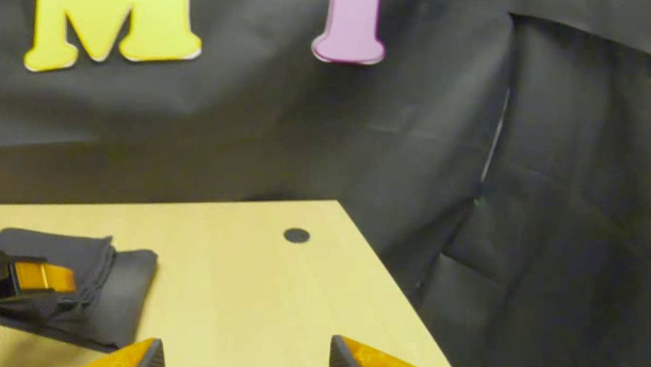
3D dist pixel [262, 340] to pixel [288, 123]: 481 millimeters
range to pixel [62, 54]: 463 millimeters
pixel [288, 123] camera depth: 703 millimeters
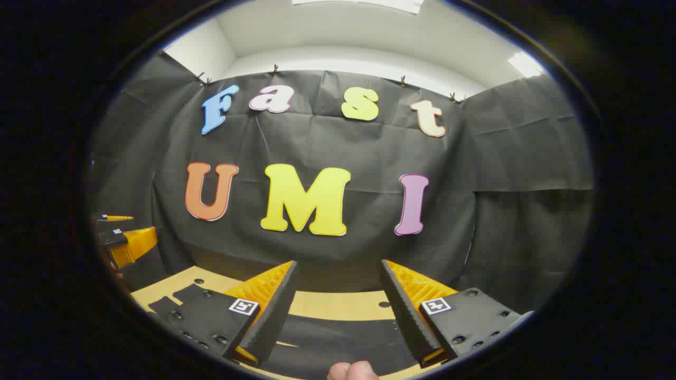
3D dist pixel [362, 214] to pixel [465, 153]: 817 millimeters
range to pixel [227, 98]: 631 millimeters
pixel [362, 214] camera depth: 691 millimeters
